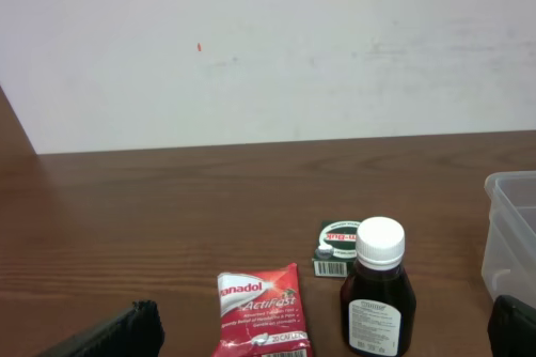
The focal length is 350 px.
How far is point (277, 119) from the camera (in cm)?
60.1
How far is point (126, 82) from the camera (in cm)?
57.5
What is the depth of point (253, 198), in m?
0.468
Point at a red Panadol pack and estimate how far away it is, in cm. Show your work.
Position in the image: (263, 351)
Endpoints: (221, 329), (303, 318)
Apparent span = sqrt((303 - 221)^2 + (329 - 318)^2) = 83 px
Real span: about 5.9 cm
Distance = focal length * real span / apparent span = 350 * 5.9 / 83 = 24.9 cm
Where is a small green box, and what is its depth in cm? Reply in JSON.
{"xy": [333, 258], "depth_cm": 32.4}
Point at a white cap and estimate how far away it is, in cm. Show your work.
Position in the image: (379, 231)
Endpoints: (380, 217), (380, 269)
Apparent span = 269 - 217 = 52 px
Real span: about 3.3 cm
Distance = focal length * real span / apparent span = 350 * 3.3 / 52 = 22.2 cm
